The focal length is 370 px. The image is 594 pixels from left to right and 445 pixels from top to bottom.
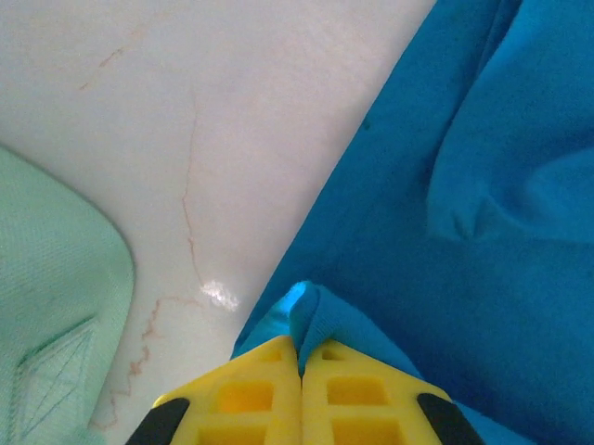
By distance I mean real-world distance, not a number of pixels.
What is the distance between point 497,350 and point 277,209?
0.323 feet

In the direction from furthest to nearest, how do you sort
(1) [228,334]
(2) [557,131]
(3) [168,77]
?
1. (1) [228,334]
2. (3) [168,77]
3. (2) [557,131]

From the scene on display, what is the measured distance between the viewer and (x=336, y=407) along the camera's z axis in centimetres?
6.0

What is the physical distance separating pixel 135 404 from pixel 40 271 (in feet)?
0.324

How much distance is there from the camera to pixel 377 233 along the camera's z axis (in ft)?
0.448

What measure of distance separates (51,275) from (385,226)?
116mm

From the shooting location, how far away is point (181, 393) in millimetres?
65

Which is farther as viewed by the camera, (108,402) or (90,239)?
(108,402)

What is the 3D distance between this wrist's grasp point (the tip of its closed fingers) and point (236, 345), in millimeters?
74

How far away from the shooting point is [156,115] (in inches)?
5.63

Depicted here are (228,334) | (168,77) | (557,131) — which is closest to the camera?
(557,131)

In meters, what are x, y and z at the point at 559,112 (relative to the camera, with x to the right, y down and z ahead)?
(0.084, -0.035, 0.116)

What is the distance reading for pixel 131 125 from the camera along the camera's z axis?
0.477 feet

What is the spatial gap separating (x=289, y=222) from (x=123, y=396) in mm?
124

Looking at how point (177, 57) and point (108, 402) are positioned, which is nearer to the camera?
point (177, 57)

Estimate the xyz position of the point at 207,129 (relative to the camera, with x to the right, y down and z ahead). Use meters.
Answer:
(-0.035, -0.036, 0.141)

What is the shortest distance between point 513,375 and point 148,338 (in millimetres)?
154

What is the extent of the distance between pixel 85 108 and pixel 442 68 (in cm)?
13.7

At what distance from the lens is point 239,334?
0.519ft

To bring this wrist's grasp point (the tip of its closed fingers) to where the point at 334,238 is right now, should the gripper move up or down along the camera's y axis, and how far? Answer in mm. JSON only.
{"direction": "up", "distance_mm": 28}

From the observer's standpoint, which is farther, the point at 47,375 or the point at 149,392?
the point at 149,392

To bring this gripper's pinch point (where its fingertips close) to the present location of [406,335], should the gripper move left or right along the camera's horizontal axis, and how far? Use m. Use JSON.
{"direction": "right", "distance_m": 0.040}

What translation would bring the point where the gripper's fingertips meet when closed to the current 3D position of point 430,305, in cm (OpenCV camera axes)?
(4.8, -0.3, 4.3)

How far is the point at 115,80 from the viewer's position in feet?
0.467

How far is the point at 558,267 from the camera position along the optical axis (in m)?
0.126

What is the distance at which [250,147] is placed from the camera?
14.0 cm

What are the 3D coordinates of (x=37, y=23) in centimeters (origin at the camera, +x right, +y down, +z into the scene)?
(-10.2, -7.8, 14.2)
